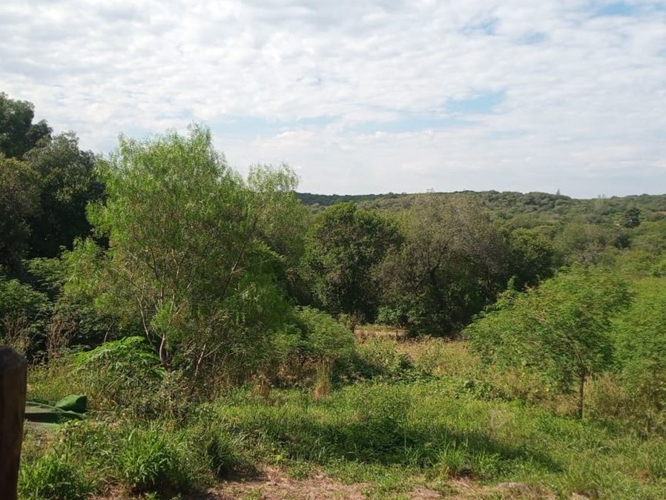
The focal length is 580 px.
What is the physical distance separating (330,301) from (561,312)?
15.3 meters

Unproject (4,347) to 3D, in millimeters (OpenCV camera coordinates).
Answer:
(-1001, 297, 1724)

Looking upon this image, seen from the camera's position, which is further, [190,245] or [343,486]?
[190,245]

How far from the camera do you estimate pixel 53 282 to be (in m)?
12.9

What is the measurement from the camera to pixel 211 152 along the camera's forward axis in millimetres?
7187

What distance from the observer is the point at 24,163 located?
2163cm

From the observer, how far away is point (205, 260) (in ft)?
22.7

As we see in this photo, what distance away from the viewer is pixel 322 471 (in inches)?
217

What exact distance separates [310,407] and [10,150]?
26042mm

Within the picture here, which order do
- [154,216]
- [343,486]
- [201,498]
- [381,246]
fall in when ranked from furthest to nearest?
1. [381,246]
2. [154,216]
3. [343,486]
4. [201,498]

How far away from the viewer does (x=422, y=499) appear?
16.0 ft

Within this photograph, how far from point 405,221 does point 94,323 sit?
1760cm

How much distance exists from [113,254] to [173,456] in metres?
3.30

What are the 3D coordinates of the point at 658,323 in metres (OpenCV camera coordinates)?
(5.06, 1.14, 9.19)

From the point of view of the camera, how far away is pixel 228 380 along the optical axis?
889 cm

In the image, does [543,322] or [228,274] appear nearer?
[228,274]

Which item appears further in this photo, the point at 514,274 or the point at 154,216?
the point at 514,274

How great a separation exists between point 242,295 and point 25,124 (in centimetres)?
2984

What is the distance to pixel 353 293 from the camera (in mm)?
25025

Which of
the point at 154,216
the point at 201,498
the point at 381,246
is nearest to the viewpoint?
the point at 201,498

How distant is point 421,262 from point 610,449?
59.5 feet

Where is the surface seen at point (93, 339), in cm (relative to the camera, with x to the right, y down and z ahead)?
(-461, 172, 1093)

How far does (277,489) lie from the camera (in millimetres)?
4856
